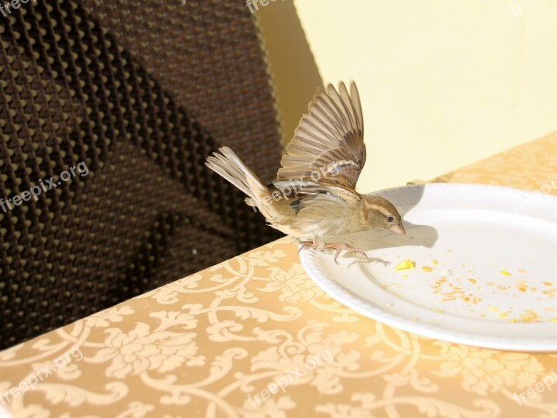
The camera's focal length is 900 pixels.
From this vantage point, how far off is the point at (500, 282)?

approx. 0.554 meters

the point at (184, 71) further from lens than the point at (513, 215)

yes

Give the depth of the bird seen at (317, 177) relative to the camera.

approx. 0.627 meters

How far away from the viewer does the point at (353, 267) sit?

approx. 0.571 meters

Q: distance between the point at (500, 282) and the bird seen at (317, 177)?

approx. 0.150 meters

